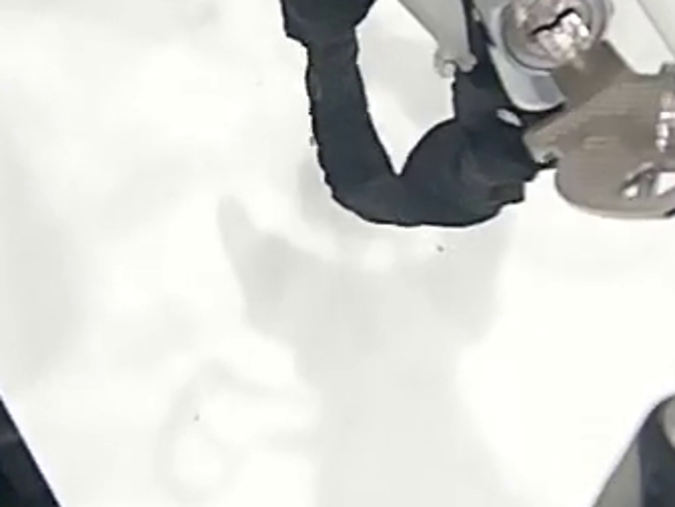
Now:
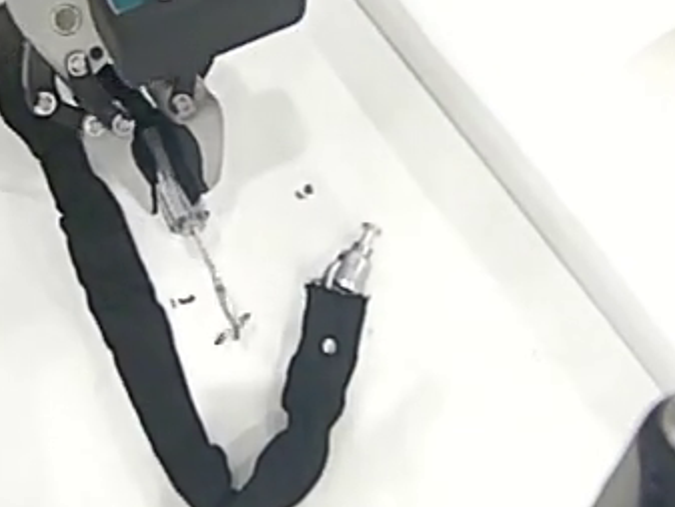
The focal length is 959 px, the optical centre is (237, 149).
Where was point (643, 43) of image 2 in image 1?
out of view
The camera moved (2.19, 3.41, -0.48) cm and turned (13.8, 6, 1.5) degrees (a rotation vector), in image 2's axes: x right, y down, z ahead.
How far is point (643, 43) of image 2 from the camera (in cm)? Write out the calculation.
Same point in image 1: out of view, so can't triangulate
Depth ≈ 47.4 cm
